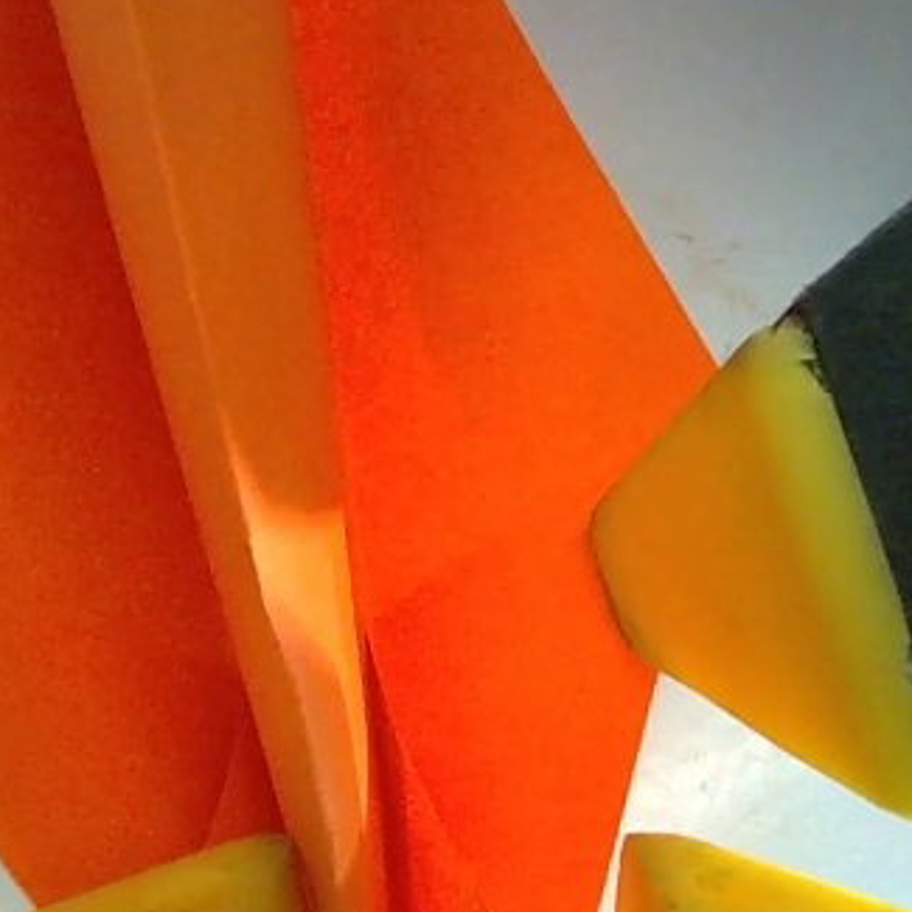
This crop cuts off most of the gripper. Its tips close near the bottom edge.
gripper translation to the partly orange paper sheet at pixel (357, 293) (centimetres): left by 1; up by 4; forward by 5
